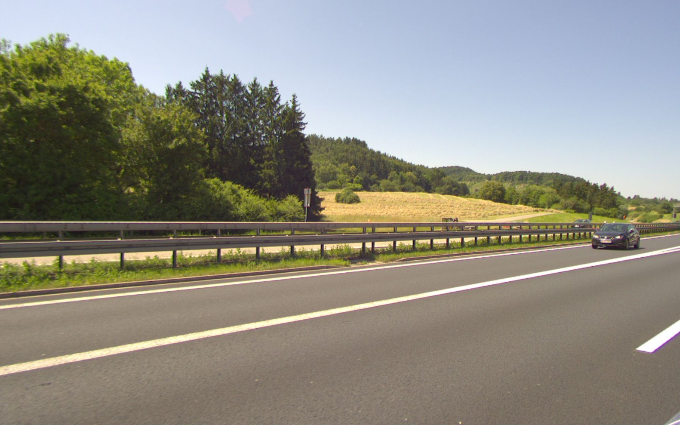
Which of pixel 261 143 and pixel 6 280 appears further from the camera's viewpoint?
pixel 261 143

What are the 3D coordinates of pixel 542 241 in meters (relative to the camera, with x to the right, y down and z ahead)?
(12.02, 1.69, 25.66)

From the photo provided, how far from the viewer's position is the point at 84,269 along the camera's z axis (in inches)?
402

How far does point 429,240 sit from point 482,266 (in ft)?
22.5

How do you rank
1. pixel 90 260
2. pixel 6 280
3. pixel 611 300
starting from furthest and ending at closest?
1. pixel 90 260
2. pixel 6 280
3. pixel 611 300

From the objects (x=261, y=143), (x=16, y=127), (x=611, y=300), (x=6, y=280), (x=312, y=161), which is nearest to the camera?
(x=611, y=300)

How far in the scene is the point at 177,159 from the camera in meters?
28.3

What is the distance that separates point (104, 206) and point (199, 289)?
1955 cm

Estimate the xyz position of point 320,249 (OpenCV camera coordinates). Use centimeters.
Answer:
(-74, 132, 1567)

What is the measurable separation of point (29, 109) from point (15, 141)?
82.2 inches

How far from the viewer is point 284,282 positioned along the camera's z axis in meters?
10.1

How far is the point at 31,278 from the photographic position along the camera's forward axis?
28.6 ft

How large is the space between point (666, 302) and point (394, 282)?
5.18 meters

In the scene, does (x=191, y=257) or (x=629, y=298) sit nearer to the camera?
(x=629, y=298)

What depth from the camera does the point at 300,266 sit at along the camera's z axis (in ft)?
42.3

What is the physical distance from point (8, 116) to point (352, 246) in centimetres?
1871

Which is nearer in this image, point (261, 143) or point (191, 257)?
point (191, 257)

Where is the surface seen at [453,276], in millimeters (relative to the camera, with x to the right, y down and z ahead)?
(2984, 1618, 11279)

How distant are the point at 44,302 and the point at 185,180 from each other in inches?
886

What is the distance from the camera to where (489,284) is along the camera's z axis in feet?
31.8

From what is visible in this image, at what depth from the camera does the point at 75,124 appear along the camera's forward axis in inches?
929

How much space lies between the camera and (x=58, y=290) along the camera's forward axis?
8583 mm

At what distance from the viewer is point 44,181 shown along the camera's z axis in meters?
23.6
